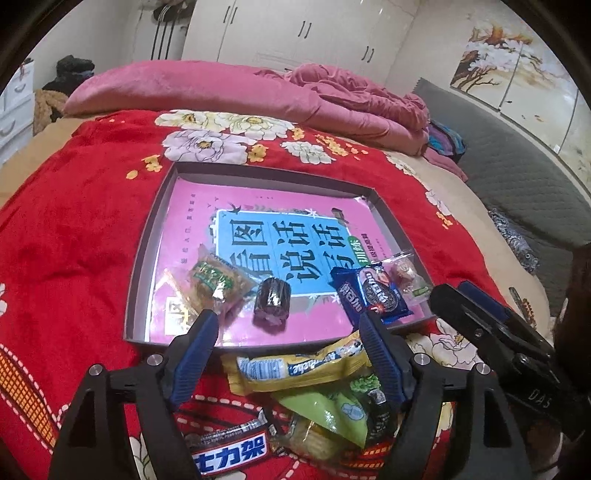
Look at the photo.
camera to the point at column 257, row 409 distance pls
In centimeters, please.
roughly 13.4 centimetres
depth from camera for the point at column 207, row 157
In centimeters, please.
roughly 31.2 centimetres
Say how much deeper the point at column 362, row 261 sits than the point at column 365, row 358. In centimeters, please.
roughly 12.3 centimetres
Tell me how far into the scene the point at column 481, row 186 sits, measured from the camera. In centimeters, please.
roughly 107.0 centimetres
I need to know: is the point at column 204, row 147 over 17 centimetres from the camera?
yes
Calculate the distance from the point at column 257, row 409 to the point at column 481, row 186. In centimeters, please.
roughly 167.7 centimetres
